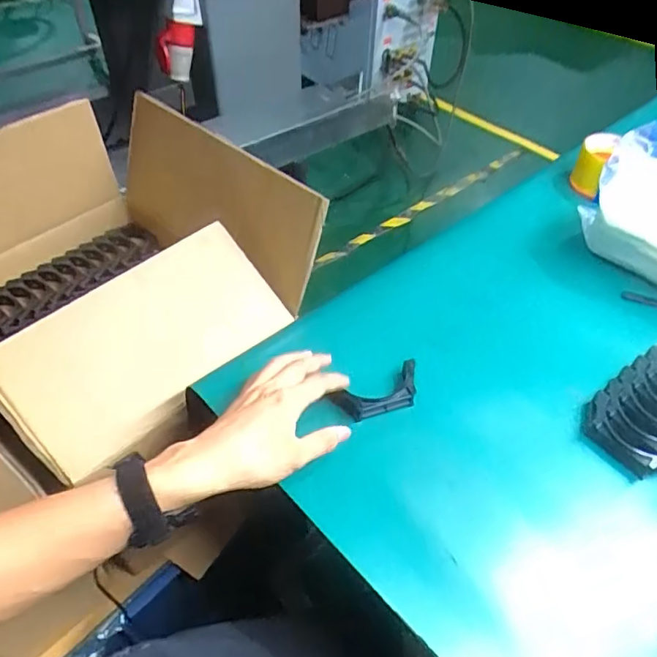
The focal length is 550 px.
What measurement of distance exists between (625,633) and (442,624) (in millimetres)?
139

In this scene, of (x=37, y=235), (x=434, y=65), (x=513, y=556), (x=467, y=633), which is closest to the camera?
(x=467, y=633)

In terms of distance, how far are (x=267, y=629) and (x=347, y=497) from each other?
169 mm

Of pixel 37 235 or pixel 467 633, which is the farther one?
pixel 37 235

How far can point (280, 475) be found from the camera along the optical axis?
0.436 meters

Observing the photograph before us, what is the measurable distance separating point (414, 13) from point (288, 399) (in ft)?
7.649

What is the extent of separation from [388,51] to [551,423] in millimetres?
2347

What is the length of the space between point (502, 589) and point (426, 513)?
8.0cm

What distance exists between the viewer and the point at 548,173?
83.2cm

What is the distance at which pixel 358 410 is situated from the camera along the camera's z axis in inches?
20.39

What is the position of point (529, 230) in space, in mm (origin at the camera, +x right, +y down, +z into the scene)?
(277, -135, 762)

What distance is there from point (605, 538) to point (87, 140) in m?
0.706

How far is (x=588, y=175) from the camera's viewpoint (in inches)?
31.55

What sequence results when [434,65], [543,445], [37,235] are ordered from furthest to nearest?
[434,65] > [37,235] > [543,445]

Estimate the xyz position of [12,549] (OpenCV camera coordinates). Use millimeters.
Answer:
(-206, 145, 361)

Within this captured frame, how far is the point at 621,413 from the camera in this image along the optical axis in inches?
20.55

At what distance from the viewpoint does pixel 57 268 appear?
792mm

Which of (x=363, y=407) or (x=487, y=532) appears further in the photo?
(x=363, y=407)

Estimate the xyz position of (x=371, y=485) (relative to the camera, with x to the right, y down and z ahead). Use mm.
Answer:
(38, 138, 485)

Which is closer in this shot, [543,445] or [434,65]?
[543,445]

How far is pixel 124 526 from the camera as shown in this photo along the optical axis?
1.285 ft

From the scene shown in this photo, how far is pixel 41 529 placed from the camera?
1.217ft

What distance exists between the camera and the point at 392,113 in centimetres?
166.4
